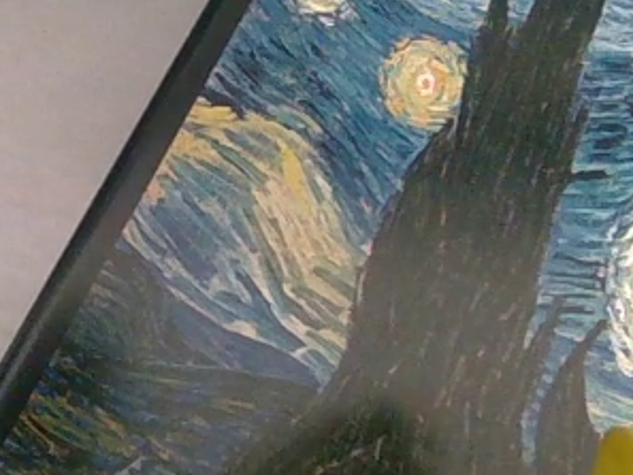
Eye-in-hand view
[request] What depth does the camera see the spot at <195, 265> at (metres)? Digits only.
[reply] 0.116
[request] What depth does the camera see the spot at <580, 3> at (metres)? Digits only.
[reply] 0.142
[request] What depth does the camera see the spot at <450, 260> at (metres)? Digits only.
[reply] 0.128
[request] What depth does the camera see the spot at <461, 173> at (metres)? Digits only.
[reply] 0.131
